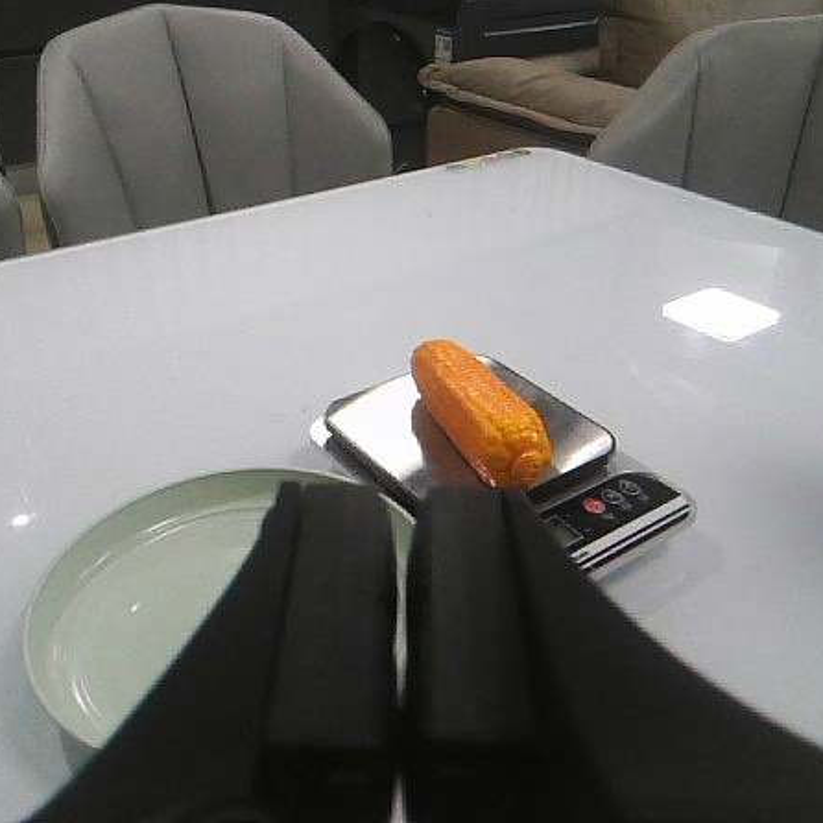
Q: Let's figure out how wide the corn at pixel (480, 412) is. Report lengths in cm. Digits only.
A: 5
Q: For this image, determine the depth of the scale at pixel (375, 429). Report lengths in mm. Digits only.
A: 545
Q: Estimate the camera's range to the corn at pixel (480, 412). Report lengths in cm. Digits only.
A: 49
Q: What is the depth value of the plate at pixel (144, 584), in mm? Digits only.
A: 466
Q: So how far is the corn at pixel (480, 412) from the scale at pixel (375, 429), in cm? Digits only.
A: 8
